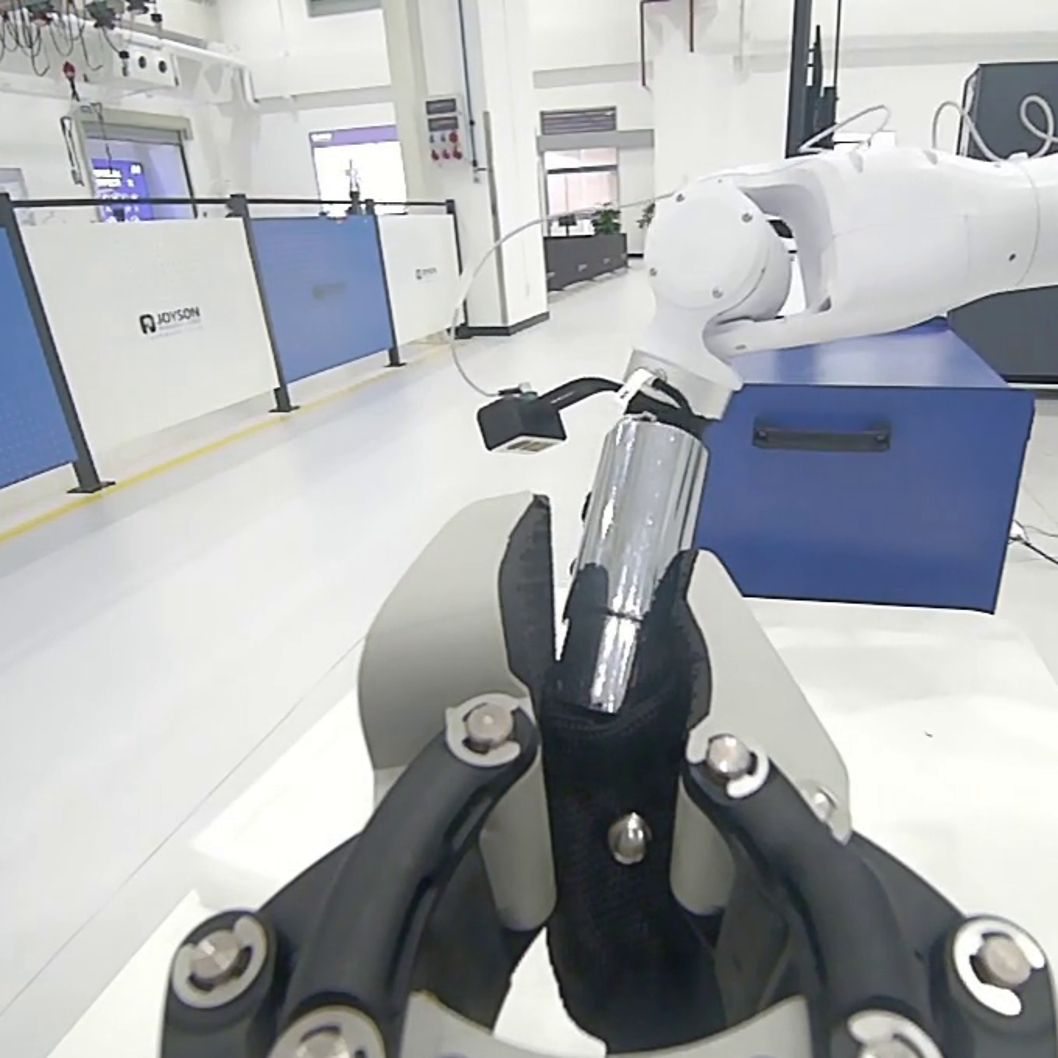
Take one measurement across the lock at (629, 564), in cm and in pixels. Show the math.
Real size ≈ 1.6 cm
Edge pixels: (577, 554), (664, 572)
Size in pixels = sqrt((664 - 577)^2 + (572 - 554)^2) = 89 px
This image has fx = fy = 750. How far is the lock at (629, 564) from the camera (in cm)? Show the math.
Depth = focal length * real size / size in pixels = 750 * 1.6 / 89 = 13.5 cm
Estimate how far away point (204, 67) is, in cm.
625.5
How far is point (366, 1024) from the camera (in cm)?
6.3
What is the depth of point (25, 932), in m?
1.143
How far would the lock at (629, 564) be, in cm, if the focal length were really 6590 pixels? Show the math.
Depth = focal length * real size / size in pixels = 6590 * 1.6 / 89 = 118.5 cm
